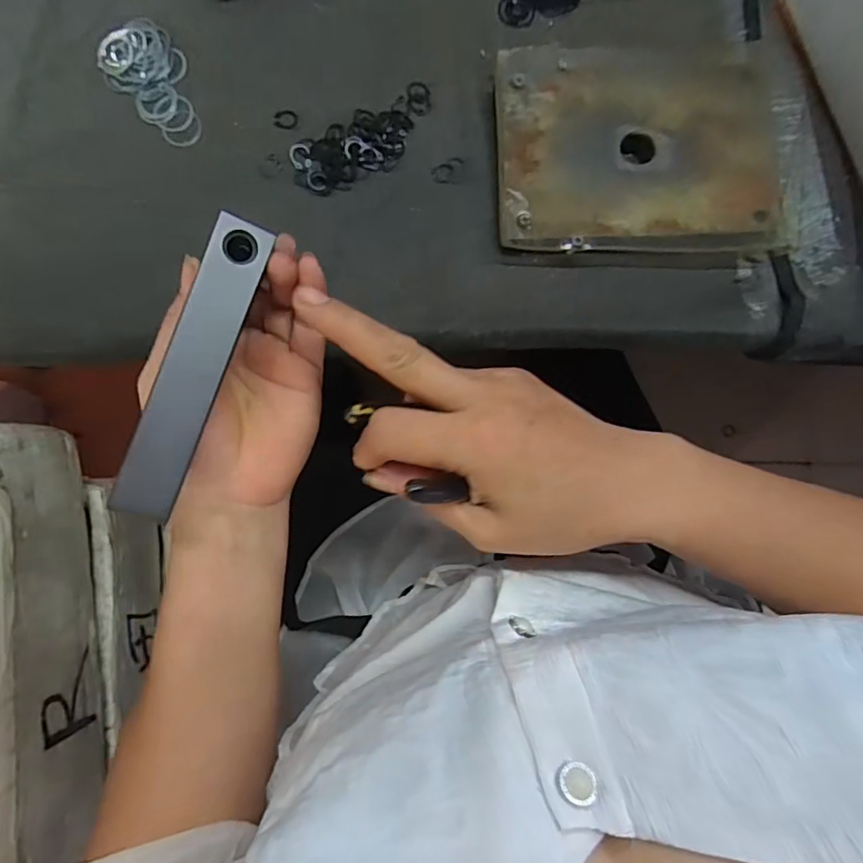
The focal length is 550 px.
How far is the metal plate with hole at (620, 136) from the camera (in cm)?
31.8
